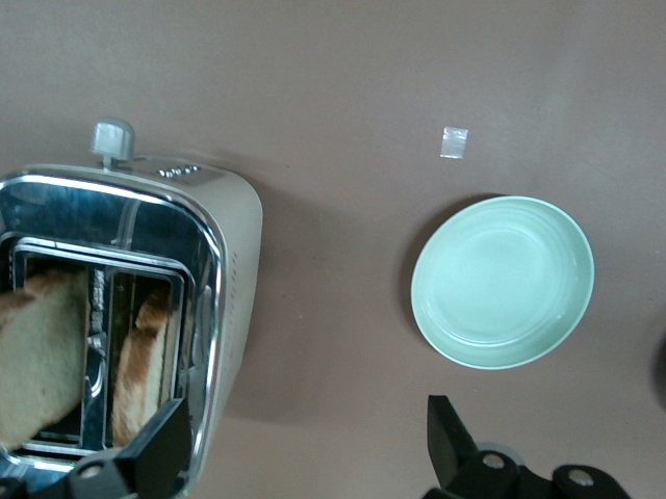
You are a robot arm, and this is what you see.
Which word, right or left, makes 'the toaster is not to the ___ of the gripper' true from the camera's view? Answer: right
After exchanging the two side halves of this picture, would the right half contain the green plate located at (503,281)? Answer: no
